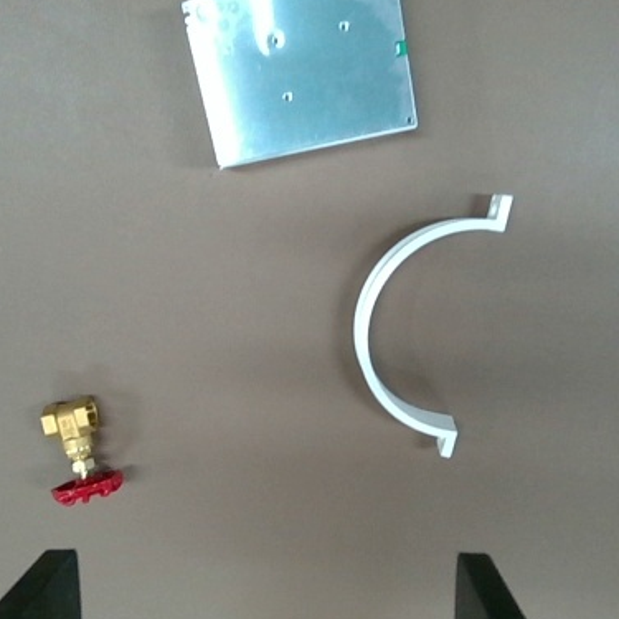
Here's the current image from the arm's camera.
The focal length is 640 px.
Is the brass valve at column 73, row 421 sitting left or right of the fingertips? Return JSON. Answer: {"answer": "left"}
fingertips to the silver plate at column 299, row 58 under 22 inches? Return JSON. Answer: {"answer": true}
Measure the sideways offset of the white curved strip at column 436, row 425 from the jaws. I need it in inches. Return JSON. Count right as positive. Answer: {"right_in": 4.3}
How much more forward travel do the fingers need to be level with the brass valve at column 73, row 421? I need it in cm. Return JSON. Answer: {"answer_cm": 30.1}
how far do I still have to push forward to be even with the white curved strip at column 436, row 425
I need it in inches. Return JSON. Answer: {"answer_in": 12.7}
